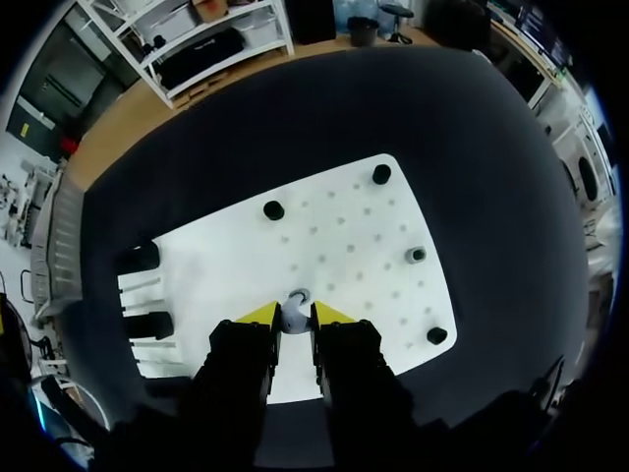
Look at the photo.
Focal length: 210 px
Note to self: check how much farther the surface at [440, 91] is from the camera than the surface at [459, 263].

3.8 cm

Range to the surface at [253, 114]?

18.5 cm

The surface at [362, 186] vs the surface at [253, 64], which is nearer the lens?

The surface at [362, 186]

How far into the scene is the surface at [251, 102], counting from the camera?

19.1 cm

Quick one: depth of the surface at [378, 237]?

13.4 cm

